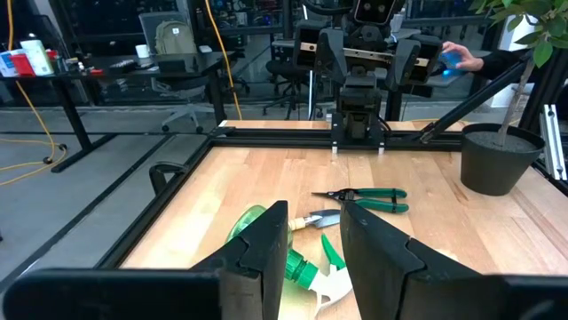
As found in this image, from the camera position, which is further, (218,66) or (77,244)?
(218,66)

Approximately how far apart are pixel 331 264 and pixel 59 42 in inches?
161.88

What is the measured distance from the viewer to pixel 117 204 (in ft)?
6.40

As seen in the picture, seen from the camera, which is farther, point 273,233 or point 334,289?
point 334,289

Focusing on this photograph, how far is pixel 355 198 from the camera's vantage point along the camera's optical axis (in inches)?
20.54

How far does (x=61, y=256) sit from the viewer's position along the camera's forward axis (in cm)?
156.3

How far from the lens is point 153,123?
3.19 metres

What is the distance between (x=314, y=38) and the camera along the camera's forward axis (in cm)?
39.2

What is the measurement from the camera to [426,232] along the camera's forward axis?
1.460 feet

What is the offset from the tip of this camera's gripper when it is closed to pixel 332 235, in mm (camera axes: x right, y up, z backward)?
(62, -94, -342)

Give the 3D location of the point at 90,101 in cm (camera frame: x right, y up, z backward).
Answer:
(-248.1, 77.7, -360.8)

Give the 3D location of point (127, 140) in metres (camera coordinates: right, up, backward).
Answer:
(-1.602, 0.232, -2.873)

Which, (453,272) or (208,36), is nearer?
(453,272)

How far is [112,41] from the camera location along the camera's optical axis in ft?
11.11

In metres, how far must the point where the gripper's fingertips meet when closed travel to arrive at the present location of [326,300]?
0.29

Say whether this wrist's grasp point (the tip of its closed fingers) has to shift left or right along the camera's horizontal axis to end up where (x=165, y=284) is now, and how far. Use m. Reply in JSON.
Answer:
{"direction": "left", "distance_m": 0.025}

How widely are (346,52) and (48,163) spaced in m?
3.04

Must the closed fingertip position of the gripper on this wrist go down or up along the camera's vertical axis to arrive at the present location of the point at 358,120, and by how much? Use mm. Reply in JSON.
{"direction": "up", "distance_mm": 116}

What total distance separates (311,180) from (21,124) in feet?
13.82

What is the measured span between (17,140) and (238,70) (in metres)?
2.43

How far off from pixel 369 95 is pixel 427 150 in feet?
0.66

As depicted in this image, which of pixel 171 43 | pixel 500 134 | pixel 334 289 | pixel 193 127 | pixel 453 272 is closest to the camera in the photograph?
pixel 453 272

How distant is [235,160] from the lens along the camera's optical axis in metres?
0.67

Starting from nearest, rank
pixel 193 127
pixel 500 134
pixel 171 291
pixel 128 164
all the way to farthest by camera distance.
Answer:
pixel 171 291 < pixel 500 134 < pixel 128 164 < pixel 193 127

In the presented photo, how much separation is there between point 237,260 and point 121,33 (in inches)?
164.67

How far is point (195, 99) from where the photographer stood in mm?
3442

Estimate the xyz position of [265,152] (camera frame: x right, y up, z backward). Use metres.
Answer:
(-0.051, 0.026, -0.703)
